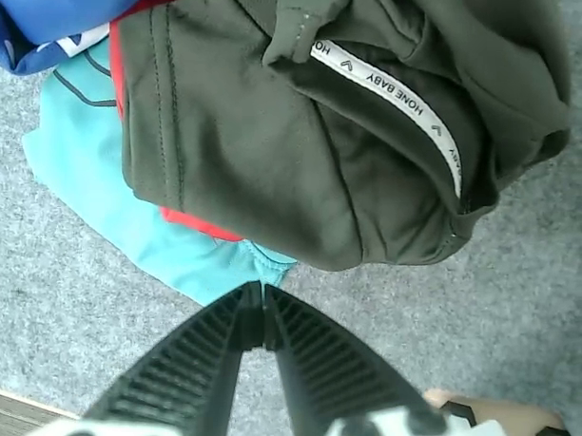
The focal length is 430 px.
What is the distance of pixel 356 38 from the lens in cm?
16.7

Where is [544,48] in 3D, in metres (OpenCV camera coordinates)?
(0.094, -0.063, 0.161)

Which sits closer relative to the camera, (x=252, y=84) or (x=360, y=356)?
(x=360, y=356)

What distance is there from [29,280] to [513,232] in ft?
0.98

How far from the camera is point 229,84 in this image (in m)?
0.16

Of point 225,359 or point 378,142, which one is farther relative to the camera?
point 378,142

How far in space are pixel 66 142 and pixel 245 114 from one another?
0.358 ft

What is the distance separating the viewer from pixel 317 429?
0.08 m

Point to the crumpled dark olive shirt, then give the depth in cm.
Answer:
(299,153), 17.6 cm

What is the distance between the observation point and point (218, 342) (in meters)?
0.10

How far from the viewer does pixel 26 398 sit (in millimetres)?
297

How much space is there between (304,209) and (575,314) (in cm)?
16.4

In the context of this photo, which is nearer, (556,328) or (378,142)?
(378,142)

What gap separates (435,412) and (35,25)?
194 mm

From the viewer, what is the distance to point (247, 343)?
0.12 m

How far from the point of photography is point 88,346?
0.934 feet

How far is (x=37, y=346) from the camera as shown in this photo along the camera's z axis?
11.45 inches

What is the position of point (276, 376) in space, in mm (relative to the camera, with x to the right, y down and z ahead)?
(-9, 98, 266)
